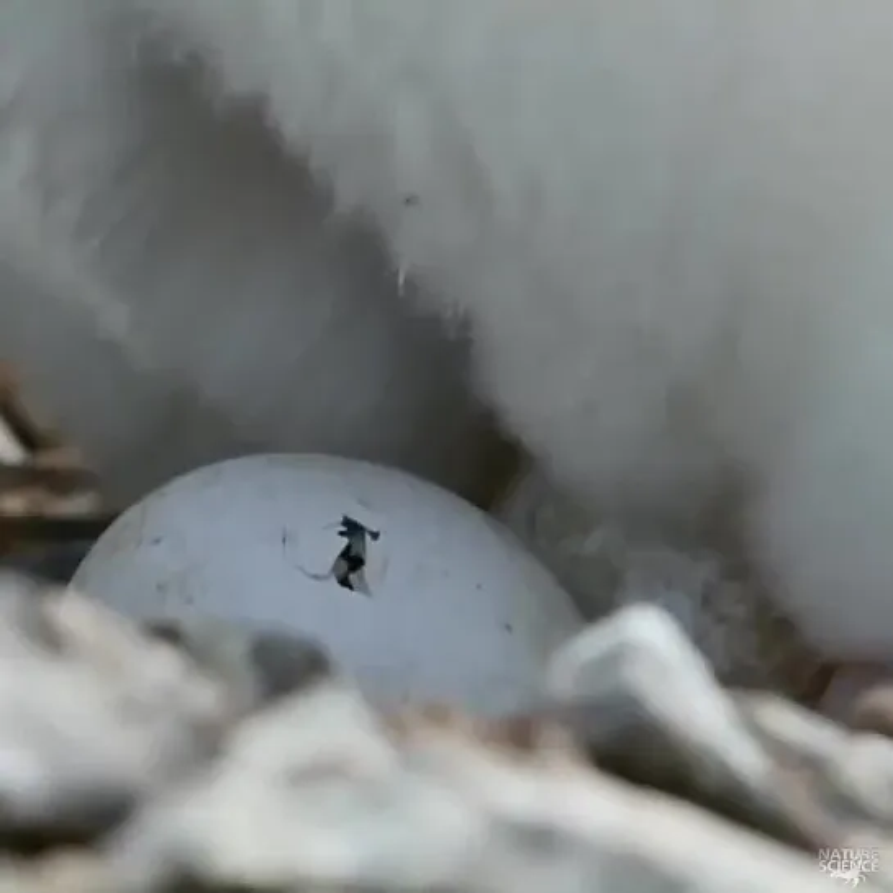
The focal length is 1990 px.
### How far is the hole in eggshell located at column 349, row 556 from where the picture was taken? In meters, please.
0.263

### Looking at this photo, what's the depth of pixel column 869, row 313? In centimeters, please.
25.3

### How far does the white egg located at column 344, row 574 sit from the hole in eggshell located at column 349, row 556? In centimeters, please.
0.4

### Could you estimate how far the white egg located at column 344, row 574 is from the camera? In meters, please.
0.260

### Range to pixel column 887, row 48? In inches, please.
9.6

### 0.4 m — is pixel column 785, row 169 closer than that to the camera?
yes

